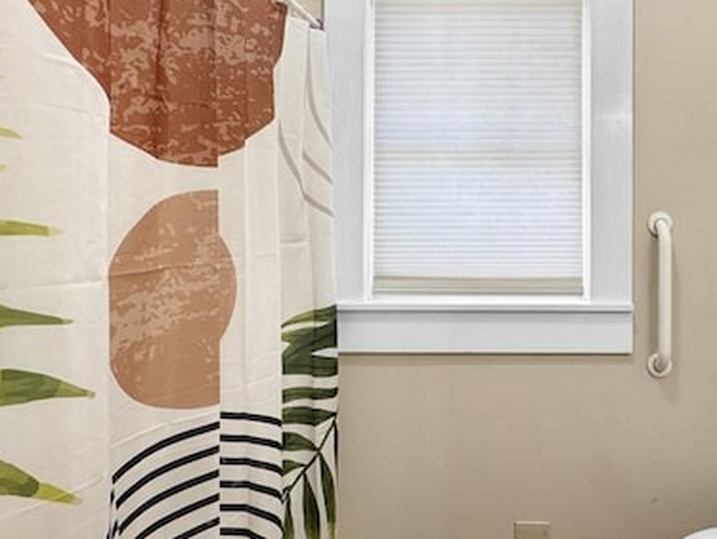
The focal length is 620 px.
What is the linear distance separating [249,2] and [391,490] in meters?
1.41

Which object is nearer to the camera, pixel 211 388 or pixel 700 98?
pixel 211 388

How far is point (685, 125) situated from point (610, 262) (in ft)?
1.51

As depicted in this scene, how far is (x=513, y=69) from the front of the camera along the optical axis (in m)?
1.79

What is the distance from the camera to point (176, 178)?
106cm

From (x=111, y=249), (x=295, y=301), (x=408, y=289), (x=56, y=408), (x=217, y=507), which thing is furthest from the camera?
(x=408, y=289)

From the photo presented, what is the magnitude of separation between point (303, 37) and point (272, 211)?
0.47 meters

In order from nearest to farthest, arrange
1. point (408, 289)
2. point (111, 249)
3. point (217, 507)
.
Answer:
point (111, 249)
point (217, 507)
point (408, 289)

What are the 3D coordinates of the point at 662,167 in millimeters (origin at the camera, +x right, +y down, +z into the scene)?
(892, -299, 1725)

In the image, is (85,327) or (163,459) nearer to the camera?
(85,327)

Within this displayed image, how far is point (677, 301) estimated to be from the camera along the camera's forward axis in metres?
1.75

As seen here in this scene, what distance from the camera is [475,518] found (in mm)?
1897

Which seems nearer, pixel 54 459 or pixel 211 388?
pixel 54 459

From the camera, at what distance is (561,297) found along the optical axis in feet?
5.99

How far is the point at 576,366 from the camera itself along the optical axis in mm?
1812

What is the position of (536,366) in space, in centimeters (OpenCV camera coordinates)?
(53, 29, 183)

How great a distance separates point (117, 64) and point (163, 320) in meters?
0.40

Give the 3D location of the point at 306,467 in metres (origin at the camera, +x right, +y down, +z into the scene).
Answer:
(-0.12, 0.48, 1.58)

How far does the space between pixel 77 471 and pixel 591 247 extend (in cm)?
142

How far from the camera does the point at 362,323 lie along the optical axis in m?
1.89

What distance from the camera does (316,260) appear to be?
164cm

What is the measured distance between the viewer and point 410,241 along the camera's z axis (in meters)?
1.89

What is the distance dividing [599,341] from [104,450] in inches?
54.2
